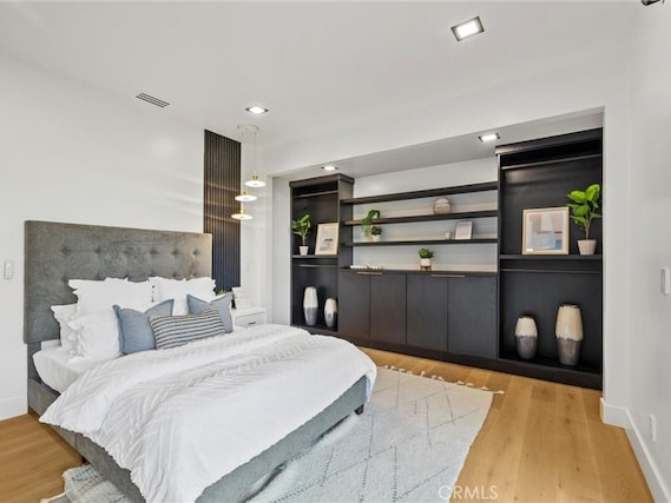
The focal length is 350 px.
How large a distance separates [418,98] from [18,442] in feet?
13.6

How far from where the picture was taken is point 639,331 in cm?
220

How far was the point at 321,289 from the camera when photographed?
208 inches

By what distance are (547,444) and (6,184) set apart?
4.23 metres

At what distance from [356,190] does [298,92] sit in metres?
1.98

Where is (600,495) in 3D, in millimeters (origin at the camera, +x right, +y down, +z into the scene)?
(1344, 1240, 1824)

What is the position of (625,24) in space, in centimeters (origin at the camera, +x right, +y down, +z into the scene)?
(190, -150, 237)

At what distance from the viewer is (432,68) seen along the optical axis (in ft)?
9.35

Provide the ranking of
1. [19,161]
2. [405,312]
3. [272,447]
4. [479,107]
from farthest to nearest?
[405,312], [479,107], [19,161], [272,447]

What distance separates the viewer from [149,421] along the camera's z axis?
4.71 feet

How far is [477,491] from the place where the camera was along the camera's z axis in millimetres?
1819

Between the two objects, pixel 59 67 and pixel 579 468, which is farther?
pixel 59 67

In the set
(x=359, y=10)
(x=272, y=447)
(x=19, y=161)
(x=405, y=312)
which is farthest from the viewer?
(x=405, y=312)

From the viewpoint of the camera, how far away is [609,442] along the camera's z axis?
234 centimetres

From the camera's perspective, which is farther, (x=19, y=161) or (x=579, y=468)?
(x=19, y=161)

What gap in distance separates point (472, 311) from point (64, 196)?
13.2 ft

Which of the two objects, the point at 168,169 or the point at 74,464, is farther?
the point at 168,169

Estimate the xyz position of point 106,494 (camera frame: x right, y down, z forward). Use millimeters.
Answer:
(-1137, 1207, 1676)

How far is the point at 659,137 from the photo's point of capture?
1859mm

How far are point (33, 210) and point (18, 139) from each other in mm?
546

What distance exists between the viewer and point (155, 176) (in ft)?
11.6

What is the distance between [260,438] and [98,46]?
113 inches

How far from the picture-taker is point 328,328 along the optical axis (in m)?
4.91
